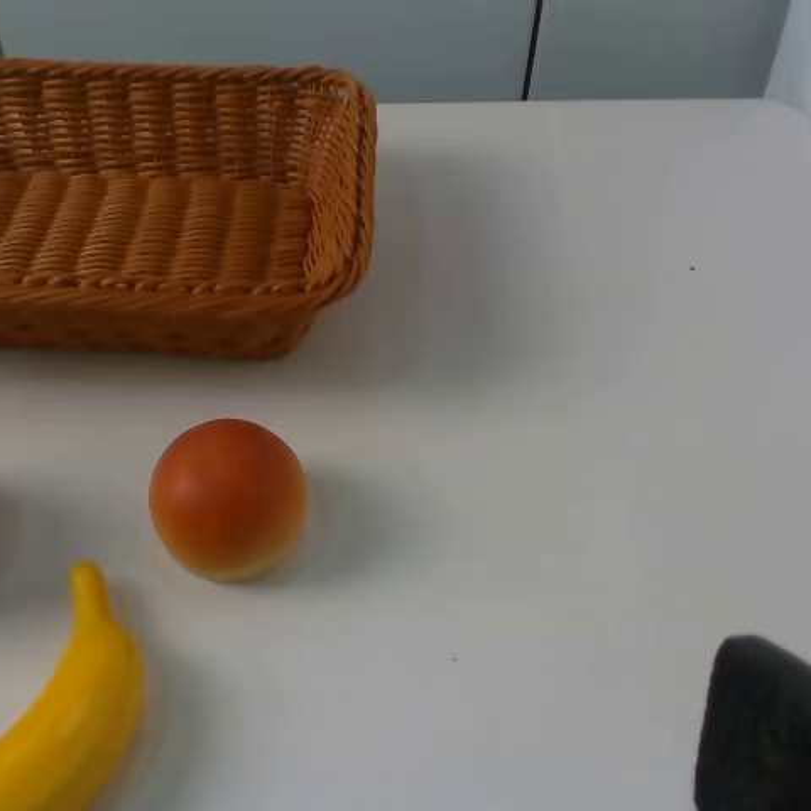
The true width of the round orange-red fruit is 65 mm.
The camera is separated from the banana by 356 mm.
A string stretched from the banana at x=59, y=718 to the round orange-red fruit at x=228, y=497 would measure 102 mm.
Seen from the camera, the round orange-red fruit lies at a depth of 402 mm.
